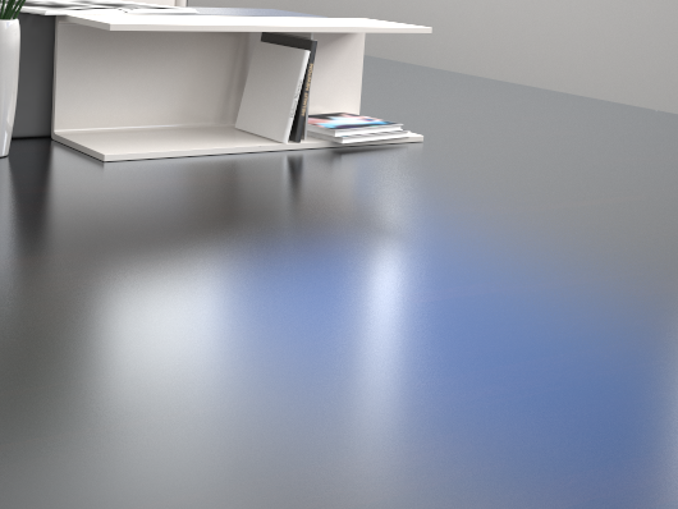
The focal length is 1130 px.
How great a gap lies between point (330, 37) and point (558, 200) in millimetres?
980

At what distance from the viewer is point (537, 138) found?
3308 millimetres

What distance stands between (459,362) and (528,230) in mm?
769

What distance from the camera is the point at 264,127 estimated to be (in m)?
2.89

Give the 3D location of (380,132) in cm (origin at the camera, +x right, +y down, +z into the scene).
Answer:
(11, -32, 300)

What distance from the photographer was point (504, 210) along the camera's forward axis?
2353mm

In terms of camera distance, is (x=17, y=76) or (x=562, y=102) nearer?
(x=17, y=76)

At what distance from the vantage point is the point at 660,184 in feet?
9.03

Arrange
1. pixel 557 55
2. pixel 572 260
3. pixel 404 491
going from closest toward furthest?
pixel 404 491 < pixel 572 260 < pixel 557 55

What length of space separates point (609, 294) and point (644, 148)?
1550 mm

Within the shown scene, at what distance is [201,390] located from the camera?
4.33 ft

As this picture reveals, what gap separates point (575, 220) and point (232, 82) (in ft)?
3.63

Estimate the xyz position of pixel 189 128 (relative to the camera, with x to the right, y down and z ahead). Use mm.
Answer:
(-393, -329, 2946)

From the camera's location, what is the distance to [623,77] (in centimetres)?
426

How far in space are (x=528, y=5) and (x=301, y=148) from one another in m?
2.10

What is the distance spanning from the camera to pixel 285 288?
172 cm

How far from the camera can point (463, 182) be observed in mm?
2606

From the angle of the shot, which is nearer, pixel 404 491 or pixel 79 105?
pixel 404 491

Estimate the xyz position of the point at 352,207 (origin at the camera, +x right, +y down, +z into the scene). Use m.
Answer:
(0.03, -0.09, 2.27)

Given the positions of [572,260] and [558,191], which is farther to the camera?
[558,191]

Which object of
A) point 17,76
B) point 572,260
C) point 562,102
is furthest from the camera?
point 562,102

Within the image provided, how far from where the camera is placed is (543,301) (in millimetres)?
1763

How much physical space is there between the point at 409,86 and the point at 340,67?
3.86 feet
